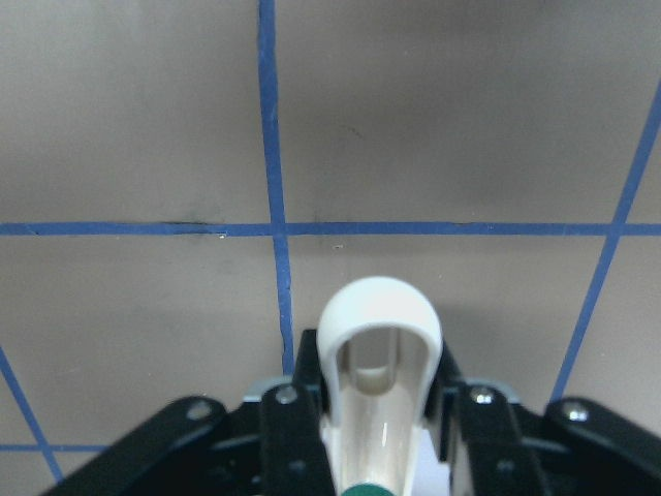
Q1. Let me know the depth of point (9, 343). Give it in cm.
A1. 37.2 cm

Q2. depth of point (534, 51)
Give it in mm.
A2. 270 mm

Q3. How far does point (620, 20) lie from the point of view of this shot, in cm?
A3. 26.4 cm

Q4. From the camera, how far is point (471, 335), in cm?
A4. 36.6 cm

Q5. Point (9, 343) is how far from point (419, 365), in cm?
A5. 36.6 cm

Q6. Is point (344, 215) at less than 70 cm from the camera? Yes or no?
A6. yes

